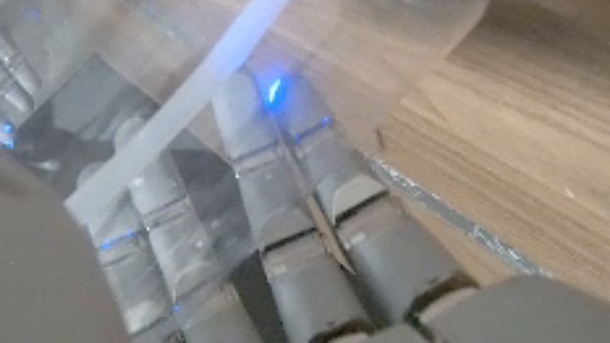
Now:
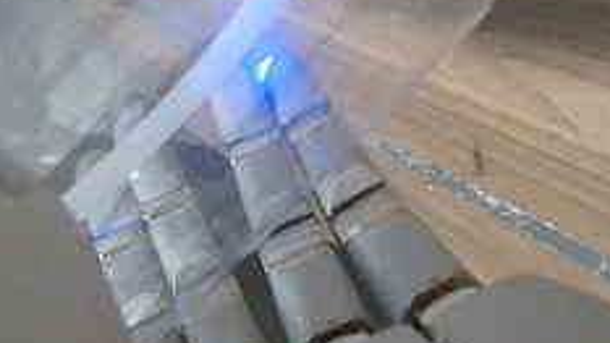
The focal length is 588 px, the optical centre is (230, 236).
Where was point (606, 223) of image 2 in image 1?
[474, 196]
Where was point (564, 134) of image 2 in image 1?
[437, 120]
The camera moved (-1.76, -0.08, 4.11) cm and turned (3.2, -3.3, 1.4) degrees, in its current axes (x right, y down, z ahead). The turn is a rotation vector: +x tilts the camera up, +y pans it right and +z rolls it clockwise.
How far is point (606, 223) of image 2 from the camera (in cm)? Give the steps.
Match in image 1: (474, 196)
Lens distortion: small
Corrected for the turn = (474, 196) rotated by (-3.2, 3.3, -1.4) degrees = (513, 222)
Disparity in x = 513 - 606 = -93 px
Pixels from centre = 513 - 230 = 283 px
Depth = (focal length * move right - pixels from centre * move ahead) / disparity = (588 * (-1.76) - 283 * 4.11) / (-93) = (-1034.88 - 1163.13) / (-93) = -2198.01 / (-93) = 23.6 cm
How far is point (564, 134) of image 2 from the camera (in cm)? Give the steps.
Match in image 1: (437, 120)
Lens distortion: small, but non-square pixels can throw off triangulation
Estimated depth: about 21.9 cm
